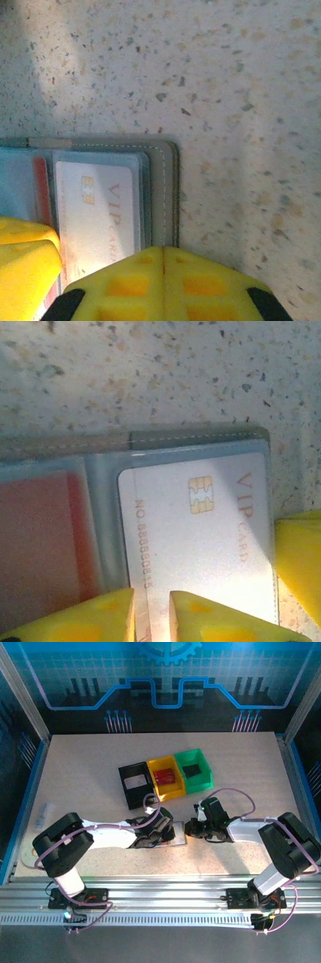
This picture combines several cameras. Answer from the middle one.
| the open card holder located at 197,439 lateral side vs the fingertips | Right |
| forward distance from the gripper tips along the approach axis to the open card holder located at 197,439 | 4cm |
